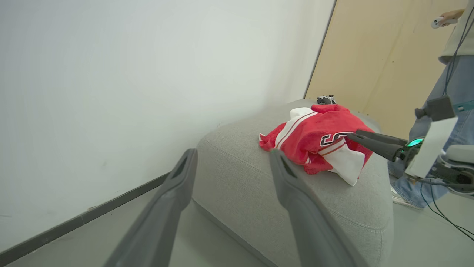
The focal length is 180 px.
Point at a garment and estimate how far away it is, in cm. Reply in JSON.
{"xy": [308, 137], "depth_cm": 40.1}
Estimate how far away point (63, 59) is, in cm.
41.5
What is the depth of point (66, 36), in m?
0.405
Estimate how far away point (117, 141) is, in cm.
60.4
